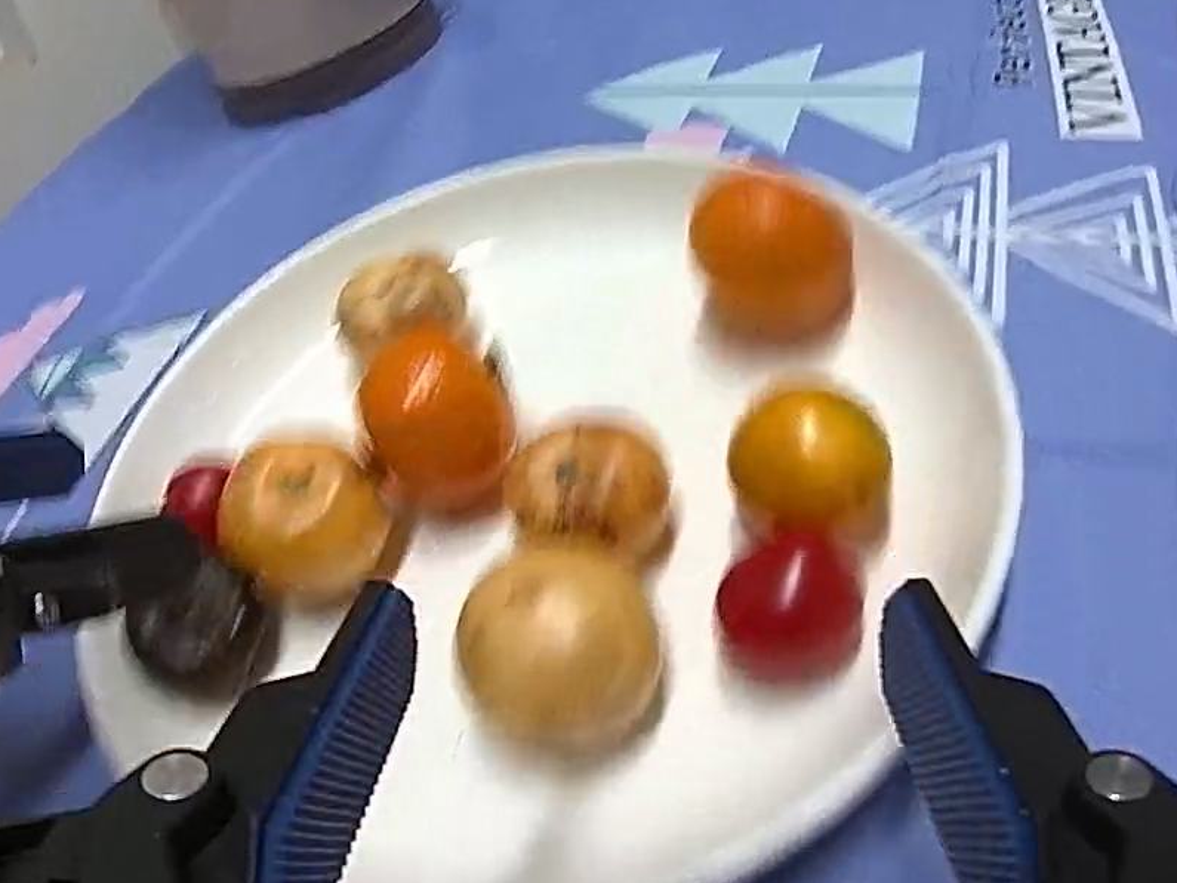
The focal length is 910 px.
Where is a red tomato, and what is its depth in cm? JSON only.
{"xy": [789, 600], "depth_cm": 17.9}
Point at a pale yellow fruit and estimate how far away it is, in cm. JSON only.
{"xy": [560, 649], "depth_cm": 17.3}
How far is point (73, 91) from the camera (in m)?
1.261
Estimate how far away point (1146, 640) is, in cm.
18.3
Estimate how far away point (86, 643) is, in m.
0.199
